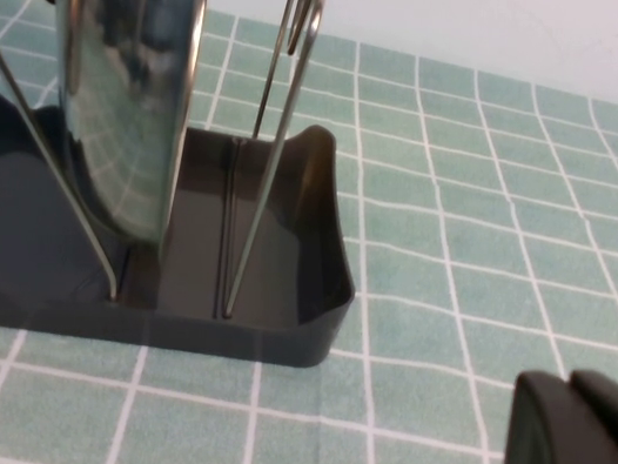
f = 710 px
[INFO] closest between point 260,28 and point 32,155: Point 32,155
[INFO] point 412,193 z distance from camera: 455 mm
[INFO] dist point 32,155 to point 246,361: 175 mm
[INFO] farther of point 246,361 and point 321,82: Point 321,82
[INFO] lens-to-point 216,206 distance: 398 mm
